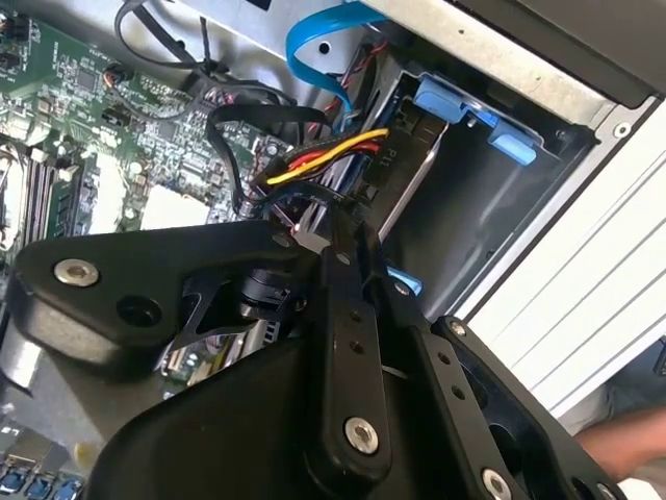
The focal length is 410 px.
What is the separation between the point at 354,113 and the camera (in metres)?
0.181

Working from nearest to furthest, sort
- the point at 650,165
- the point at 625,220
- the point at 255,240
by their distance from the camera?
the point at 255,240, the point at 650,165, the point at 625,220

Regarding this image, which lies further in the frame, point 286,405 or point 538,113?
point 538,113

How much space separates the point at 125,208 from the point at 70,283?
285 millimetres

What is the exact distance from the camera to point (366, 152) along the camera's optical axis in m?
0.155

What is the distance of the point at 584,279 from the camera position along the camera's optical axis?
361mm

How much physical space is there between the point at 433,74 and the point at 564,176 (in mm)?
60

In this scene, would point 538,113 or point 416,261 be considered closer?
point 538,113

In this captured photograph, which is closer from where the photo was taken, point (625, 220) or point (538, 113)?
point (538, 113)

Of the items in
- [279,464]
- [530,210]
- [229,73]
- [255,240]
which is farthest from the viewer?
[229,73]

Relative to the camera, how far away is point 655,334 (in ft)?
1.284

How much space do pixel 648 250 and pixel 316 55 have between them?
1.072 ft

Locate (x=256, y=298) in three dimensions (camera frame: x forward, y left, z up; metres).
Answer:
(0.110, 0.020, -0.013)

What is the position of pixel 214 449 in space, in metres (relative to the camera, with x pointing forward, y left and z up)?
(0.060, 0.017, -0.029)

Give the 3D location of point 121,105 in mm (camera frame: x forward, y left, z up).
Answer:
(283, 146, 100)

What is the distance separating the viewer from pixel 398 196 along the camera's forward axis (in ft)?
0.552

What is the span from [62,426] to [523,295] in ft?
1.234

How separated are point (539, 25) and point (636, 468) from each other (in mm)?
730

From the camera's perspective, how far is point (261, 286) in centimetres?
10.8

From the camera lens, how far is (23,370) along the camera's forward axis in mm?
70

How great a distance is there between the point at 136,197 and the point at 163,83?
3.60 inches

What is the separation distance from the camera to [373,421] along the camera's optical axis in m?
0.068

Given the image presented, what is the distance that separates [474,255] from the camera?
187mm
